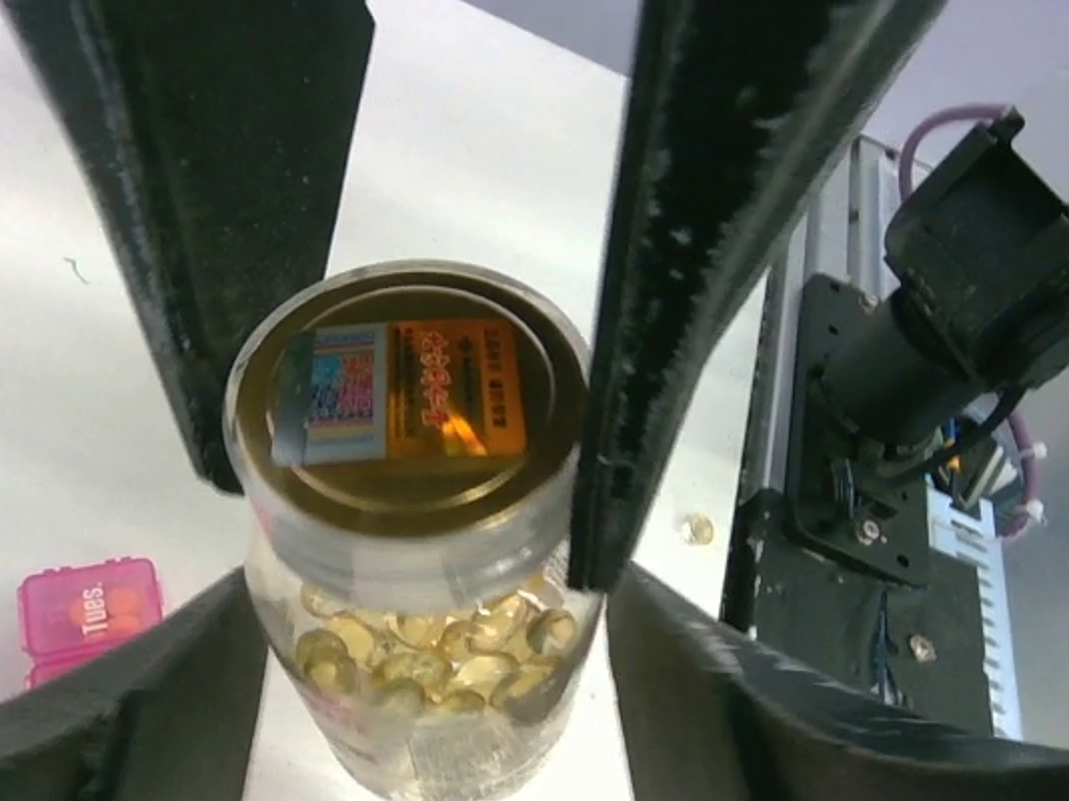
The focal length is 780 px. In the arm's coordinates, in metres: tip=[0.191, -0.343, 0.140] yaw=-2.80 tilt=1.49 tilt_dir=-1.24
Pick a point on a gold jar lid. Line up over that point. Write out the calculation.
Gold jar lid: at (407, 399)
Going straight down, the gripper lands at: (347, 763)
Offset right in the picture: about -0.019 m (measured in the arm's xy plane; from this camera angle, the point appears right of the landing spot)
Offset up in the picture: about -0.019 m (measured in the arm's xy plane; from this camera angle, the point appears above the landing spot)
Picture right, in the arm's axes = (cos(yaw), sin(yaw)) = (cos(-2.80), sin(-2.80)) = (-0.942, -0.335)
Picture up, in the arm's axes = (-sin(yaw), cos(yaw)) = (0.335, -0.942)
Move = offset right * picture right + offset up * picture up = -0.019 * (-0.942, -0.335) + (-0.019) * (0.335, -0.942) = (0.012, 0.024) m
Goal = tip + move = (0.191, -0.343) + (0.012, 0.024) = (0.203, -0.319) m
Length of the move = sqrt(0.012^2 + 0.024^2) = 0.027 m
Lined up before the move (within 0.02 m)? 0.027 >= 0.02, so no
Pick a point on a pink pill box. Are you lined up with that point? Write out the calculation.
Pink pill box: at (79, 611)
Going straight down, the gripper lands at: (347, 763)
Offset right in the picture: about -0.086 m
Offset up in the picture: about 0.032 m
Picture right, in the arm's axes = (cos(yaw), sin(yaw)) = (cos(-2.80), sin(-2.80)) = (-0.942, -0.335)
Picture up, in the arm's axes = (-sin(yaw), cos(yaw)) = (0.335, -0.942)
Move = offset right * picture right + offset up * picture up = -0.086 * (-0.942, -0.335) + 0.032 * (0.335, -0.942) = (0.092, -0.001) m
Goal = tip + move = (0.191, -0.343) + (0.092, -0.001) = (0.283, -0.344) m
Length of the move = sqrt(0.092^2 + (-0.001)^2) = 0.092 m
Lined up (within 0.02 m)? 0.092 >= 0.02, so no
